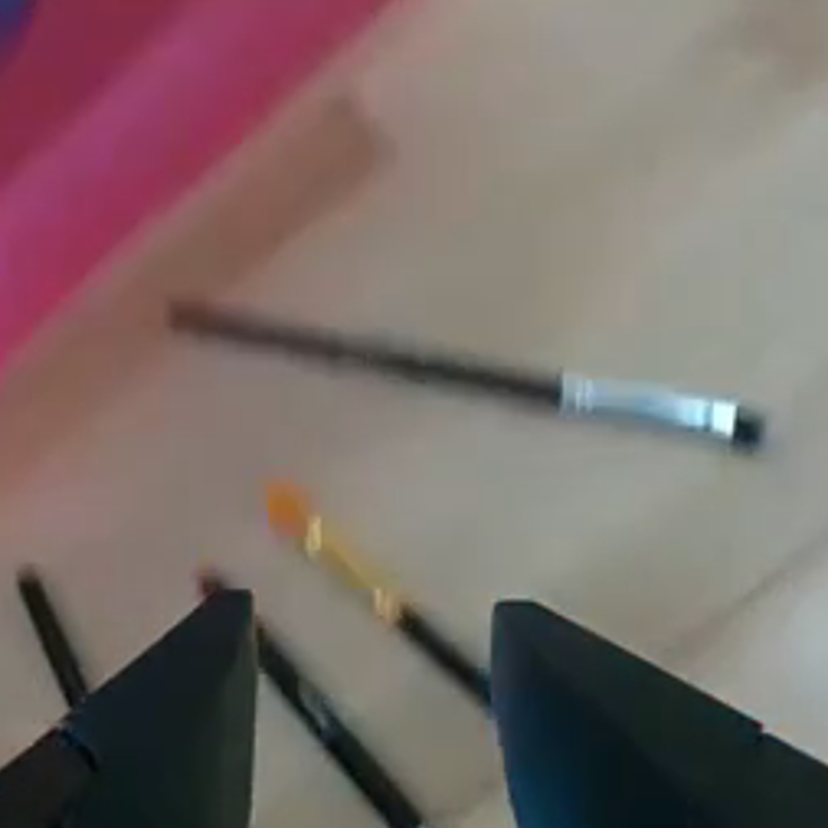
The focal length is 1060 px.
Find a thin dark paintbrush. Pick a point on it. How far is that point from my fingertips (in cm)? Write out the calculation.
Where the fingertips would meet: pixel (376, 640), depth ≈ 11.0 cm
Thin dark paintbrush: pixel (571, 394), depth ≈ 26.1 cm
Ahead = object depth − fingertip depth = 26.1 − 11.0 = 15.1 cm
Right of the fingertips ≈ 6.2 cm
Down from the fingertips ≈ -3.4 cm
Total distance = √(ahead² + right² + down²) = √(15.1² + 6.2² + (-3.4)²) = 16.7 cm
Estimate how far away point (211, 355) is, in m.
0.283
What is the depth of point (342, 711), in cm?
26.5
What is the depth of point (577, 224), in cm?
26.5
